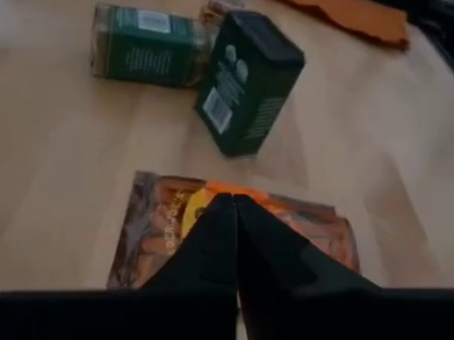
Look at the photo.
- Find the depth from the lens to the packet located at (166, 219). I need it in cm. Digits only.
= 20.9
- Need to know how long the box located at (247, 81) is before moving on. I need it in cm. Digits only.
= 9.2
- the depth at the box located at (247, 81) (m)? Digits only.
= 0.229
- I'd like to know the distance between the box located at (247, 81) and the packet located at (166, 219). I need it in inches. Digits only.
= 3.7
